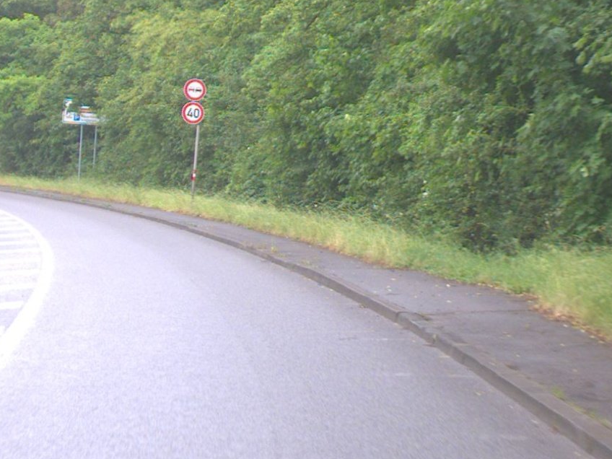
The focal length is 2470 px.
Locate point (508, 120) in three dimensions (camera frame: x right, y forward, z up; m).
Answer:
(2.52, 30.67, 1.34)

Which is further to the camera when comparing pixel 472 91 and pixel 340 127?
pixel 340 127

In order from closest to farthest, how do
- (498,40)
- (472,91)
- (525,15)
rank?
(525,15), (498,40), (472,91)

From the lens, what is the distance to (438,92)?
40.7m

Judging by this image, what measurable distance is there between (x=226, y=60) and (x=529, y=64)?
47.8 m

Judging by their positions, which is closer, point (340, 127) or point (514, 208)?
point (514, 208)

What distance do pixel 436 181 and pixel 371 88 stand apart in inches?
268

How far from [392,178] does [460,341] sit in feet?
82.9

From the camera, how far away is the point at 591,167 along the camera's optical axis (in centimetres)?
2978

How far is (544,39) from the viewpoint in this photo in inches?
1204

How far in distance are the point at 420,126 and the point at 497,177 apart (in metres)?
9.34

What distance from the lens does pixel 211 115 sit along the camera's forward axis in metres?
66.8

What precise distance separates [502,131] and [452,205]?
23.0ft

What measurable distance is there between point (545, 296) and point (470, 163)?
431 inches

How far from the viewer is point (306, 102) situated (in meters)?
57.6

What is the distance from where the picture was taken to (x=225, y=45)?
78.6 metres

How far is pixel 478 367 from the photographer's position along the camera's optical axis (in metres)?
19.1

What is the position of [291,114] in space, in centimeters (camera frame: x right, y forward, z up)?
(-36, 5906, 274)

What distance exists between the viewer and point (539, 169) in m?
31.5

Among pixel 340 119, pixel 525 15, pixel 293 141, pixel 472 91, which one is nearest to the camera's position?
pixel 525 15

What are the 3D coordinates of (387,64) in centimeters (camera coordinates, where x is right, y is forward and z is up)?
(168, 5078, 337)

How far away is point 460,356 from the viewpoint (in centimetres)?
1997

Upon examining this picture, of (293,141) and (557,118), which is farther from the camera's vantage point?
(293,141)
